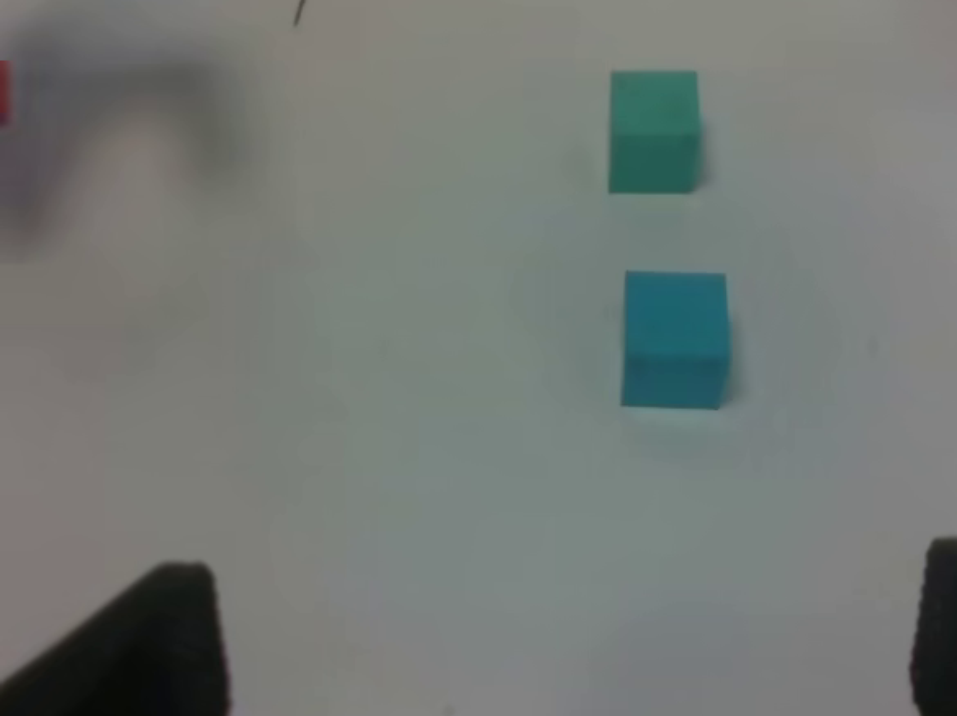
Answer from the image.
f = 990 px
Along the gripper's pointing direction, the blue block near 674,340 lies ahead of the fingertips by 25 centimetres.
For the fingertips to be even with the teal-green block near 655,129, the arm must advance 35 centimetres.
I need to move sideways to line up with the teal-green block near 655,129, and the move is 7 centimetres right.
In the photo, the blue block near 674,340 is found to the right of the gripper.
